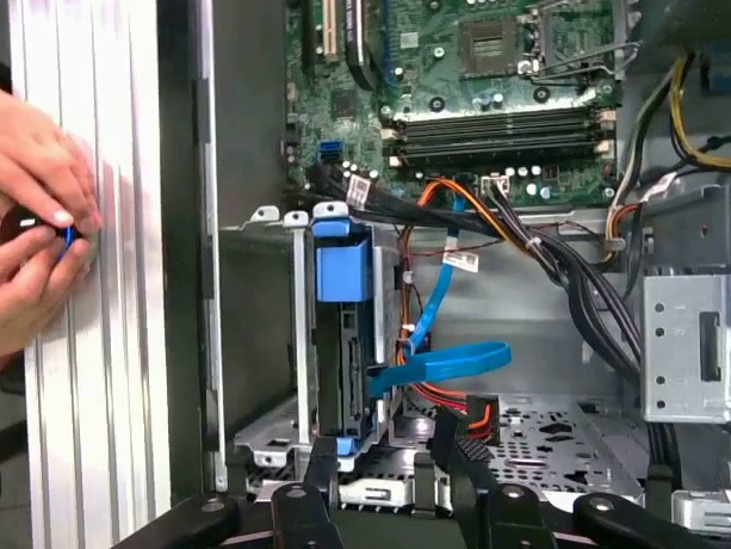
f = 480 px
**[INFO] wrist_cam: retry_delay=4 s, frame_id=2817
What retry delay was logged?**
The logged retry delay was 4 s.

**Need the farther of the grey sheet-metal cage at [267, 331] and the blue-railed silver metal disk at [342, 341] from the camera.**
The grey sheet-metal cage.

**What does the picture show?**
It shows the inside of an open desktop computer, with a person's hands working off to the left.

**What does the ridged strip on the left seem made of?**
It seems to be made of silver-coloured metal.

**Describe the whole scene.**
An open computer case fills most of the view, with a green circuit board at the top and a drive with blue plastic parts held in a metal bay. Bundles of black, orange and blue cables run through the case. On the left, a person's hands hold a small object above a ridged silver surface, and black gripper parts show along the bottom edge.

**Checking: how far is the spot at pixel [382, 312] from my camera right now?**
Approx. 0.237 metres.

